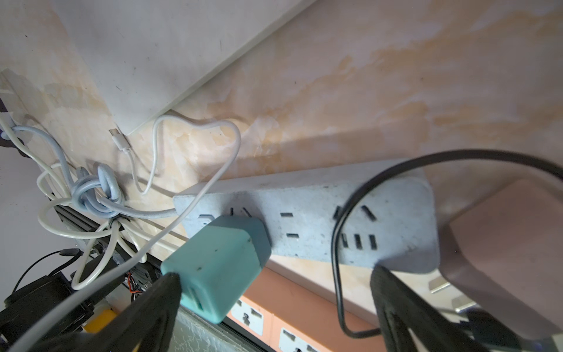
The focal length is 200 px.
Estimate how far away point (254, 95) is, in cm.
12.0
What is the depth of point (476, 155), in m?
0.08
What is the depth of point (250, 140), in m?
0.14
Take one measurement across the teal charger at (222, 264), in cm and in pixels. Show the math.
Real size ≈ 4.1 cm
Opposite edges: (190, 238), (249, 285)
Size in the image = sqrt((249 - 190)^2 + (285 - 238)^2) = 75 px
